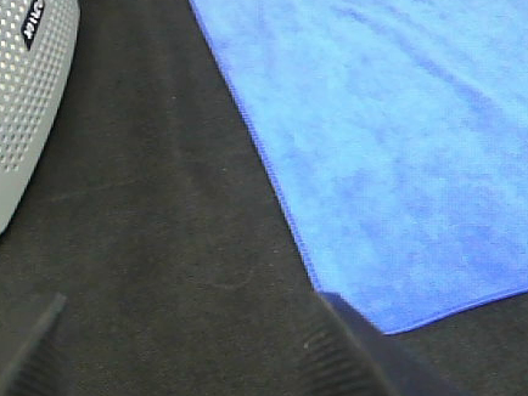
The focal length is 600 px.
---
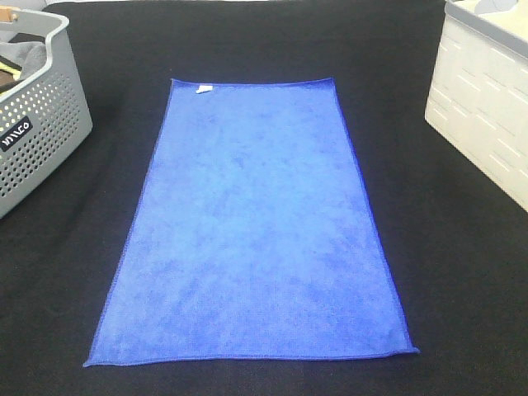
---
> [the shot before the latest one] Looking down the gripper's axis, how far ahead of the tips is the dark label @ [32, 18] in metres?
0.369 m more.
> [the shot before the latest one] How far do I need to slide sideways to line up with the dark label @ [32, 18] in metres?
Roughly 0.109 m to the left for the dark label @ [32, 18].
